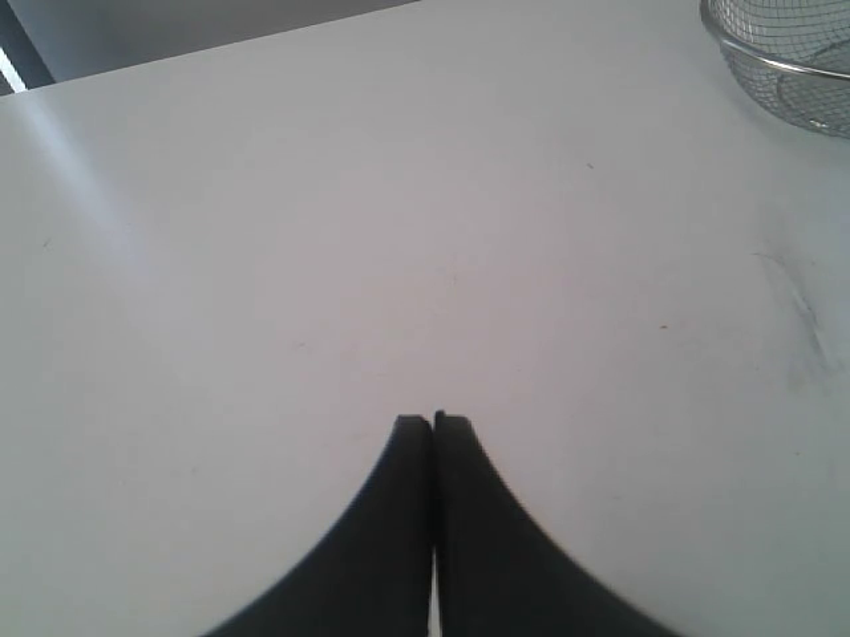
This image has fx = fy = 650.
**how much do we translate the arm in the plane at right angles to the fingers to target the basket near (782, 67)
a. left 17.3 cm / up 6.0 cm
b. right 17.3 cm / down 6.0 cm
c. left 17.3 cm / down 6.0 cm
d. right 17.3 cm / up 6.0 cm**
d

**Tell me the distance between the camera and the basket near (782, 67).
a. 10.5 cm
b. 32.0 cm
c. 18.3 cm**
b

